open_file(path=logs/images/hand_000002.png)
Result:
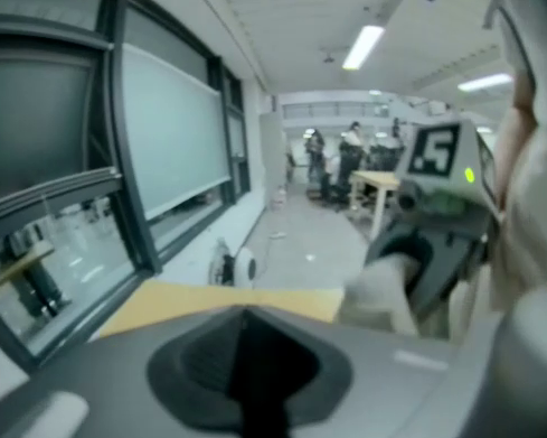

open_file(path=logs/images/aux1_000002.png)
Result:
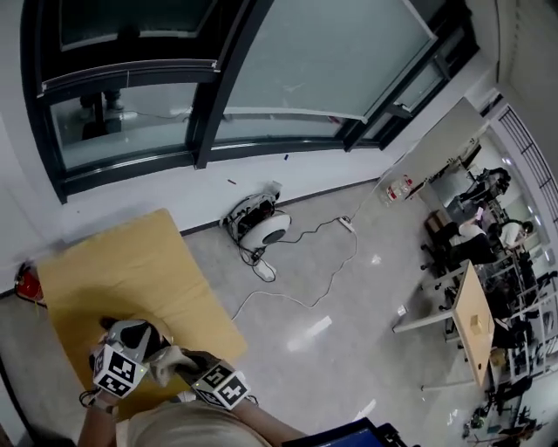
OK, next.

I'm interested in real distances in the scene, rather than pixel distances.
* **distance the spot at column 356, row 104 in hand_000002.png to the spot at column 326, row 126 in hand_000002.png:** 1.25 m.
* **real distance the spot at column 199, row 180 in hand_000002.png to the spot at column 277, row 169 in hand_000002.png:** 1.75 m.
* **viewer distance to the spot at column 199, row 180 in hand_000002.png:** 1.57 m.
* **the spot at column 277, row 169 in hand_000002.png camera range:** 3.02 m.
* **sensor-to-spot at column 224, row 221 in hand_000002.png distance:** 1.89 m.
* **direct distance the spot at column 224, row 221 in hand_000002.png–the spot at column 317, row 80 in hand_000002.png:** 3.81 m.
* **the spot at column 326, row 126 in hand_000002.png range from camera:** 5.23 m.
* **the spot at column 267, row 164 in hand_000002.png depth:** 3.01 m.
